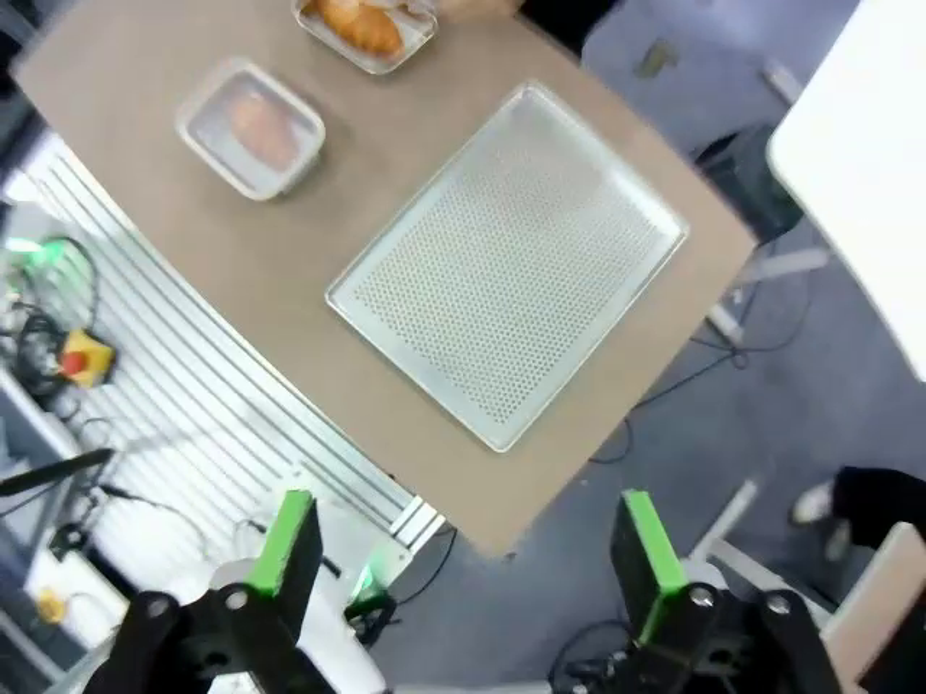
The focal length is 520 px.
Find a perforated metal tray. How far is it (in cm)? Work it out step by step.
Location: (510, 260)
Opposite edges: (425, 186), (599, 343)
Span in the image = √((599 − 425)² + (343 − 186)²) = 234 px
True span ≈ 30.6 cm
Depth = focal length × true span / span in the image = 520 × 30.6 / 234 = 68.0 cm
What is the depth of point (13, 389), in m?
0.674
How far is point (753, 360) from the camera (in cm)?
161.5
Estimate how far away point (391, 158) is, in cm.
65.3
